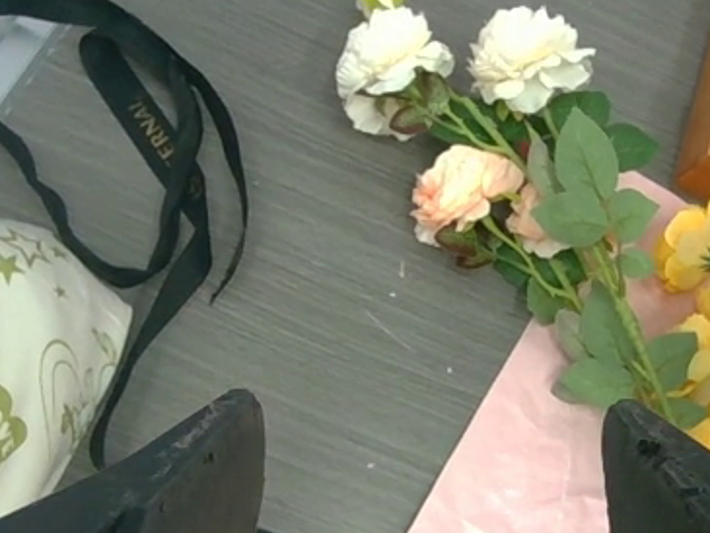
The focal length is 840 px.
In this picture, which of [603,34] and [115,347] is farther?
[603,34]

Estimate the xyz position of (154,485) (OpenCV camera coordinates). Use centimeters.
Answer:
(-2.4, 2.6, 10.1)

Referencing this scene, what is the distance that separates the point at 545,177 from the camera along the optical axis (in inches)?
18.58

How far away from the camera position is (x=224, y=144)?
51.3 centimetres

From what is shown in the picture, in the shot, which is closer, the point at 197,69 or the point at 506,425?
the point at 506,425

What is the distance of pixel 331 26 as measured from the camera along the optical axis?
56.5 centimetres

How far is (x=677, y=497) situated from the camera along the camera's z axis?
0.095 meters

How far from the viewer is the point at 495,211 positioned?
0.516 metres

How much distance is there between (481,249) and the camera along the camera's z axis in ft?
1.644

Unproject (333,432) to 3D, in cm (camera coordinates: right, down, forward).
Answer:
(-1.0, 9.1, 45.9)

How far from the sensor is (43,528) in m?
0.089

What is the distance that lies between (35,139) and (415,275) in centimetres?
22.9

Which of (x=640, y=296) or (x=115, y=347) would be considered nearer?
(x=115, y=347)

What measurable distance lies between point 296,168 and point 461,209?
0.352 feet

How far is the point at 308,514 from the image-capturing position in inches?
17.32

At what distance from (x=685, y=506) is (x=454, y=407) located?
0.386 meters

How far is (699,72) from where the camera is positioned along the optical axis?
601 millimetres

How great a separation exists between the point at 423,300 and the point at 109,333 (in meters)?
0.177

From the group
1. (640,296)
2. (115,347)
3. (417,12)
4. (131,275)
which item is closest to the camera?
(115,347)

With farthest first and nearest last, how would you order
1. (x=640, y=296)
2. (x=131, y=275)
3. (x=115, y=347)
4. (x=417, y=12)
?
(x=417, y=12) → (x=640, y=296) → (x=131, y=275) → (x=115, y=347)

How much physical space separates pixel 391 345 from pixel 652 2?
0.344 metres

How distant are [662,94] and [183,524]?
1.845ft

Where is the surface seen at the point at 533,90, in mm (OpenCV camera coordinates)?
(103, -100, 479)
